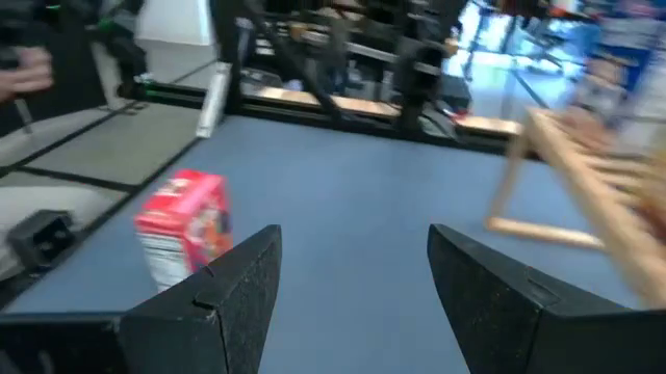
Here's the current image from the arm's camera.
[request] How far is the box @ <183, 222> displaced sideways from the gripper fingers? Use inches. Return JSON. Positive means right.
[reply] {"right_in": -4.9}
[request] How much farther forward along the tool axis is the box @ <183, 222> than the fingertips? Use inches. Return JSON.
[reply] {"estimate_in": 5.5}
